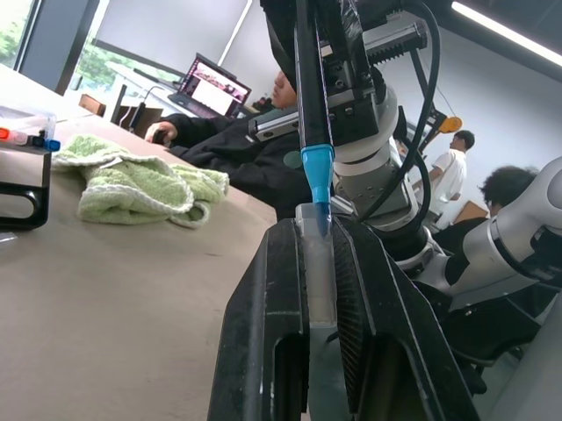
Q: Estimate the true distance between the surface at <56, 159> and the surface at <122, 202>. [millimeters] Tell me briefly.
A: ~98 millimetres
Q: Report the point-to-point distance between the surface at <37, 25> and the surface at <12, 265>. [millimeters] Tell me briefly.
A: About 1338 millimetres.
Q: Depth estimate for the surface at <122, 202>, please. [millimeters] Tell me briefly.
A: About 347 millimetres from the camera.
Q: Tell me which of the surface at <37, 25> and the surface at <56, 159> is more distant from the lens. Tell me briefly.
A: The surface at <37, 25> is more distant.
